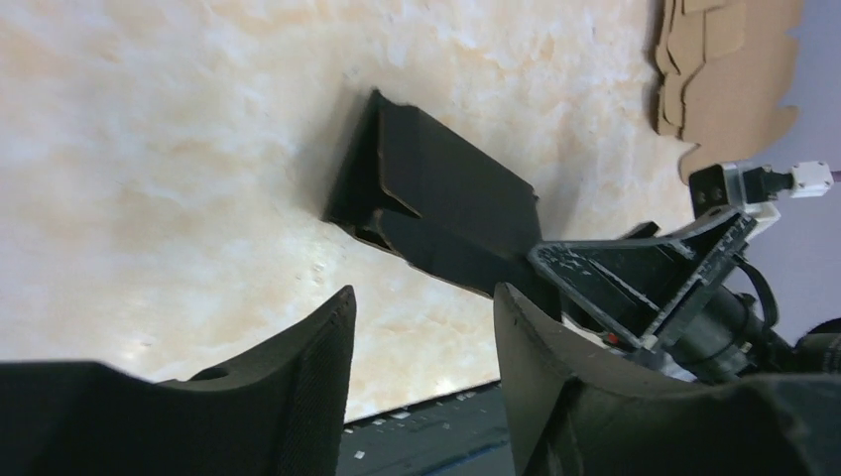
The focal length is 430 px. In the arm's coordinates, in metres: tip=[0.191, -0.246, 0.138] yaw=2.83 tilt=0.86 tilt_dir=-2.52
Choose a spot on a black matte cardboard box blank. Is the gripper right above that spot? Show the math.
Black matte cardboard box blank: pixel (427, 198)
Where the gripper would land: (302, 232)
Gap right in the picture ≈ 0.047 m
Gap up in the picture ≈ 0.024 m
Picture right, in the arm's axes = (cos(yaw), sin(yaw)) = (cos(2.83), sin(2.83)) = (-0.952, 0.307)
Picture up, in the arm's axes = (-sin(yaw), cos(yaw)) = (-0.307, -0.952)
Move = gap right × picture right + gap up × picture up = 0.047 × (-0.952, 0.307) + 0.024 × (-0.307, -0.952) = (-0.052, -0.008) m
Target = tip + move = (0.191, -0.246) + (-0.052, -0.008) = (0.139, -0.254) m
Length of the move = √((-0.052)² + (-0.008)²) = 0.053 m
Lined up (within 0.02 m)? 0.053 ≥ 0.02, so no
